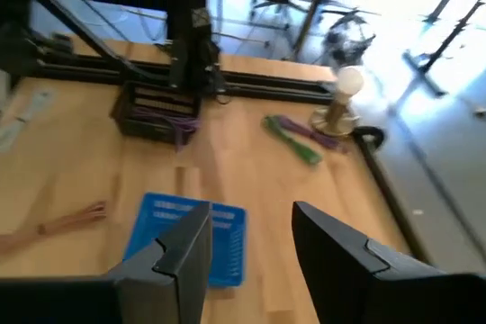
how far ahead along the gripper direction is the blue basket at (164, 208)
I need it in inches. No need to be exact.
11 inches in the pointing direction.
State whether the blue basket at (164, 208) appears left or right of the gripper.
Left, judging by the image.
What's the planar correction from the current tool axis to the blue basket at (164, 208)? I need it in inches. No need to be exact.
It's 4 inches to the left and 6 inches down in the gripper's frame.
